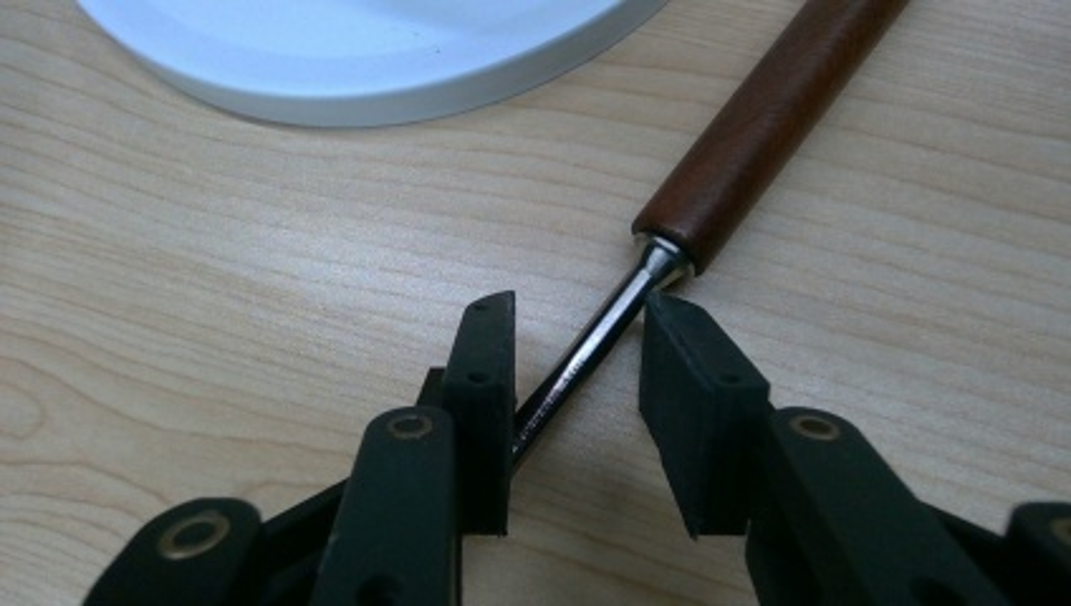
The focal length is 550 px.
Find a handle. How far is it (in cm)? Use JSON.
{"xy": [693, 213], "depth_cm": 10.4}
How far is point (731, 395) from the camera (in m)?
0.069
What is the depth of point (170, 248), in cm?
13.3
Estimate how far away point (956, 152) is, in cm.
11.8
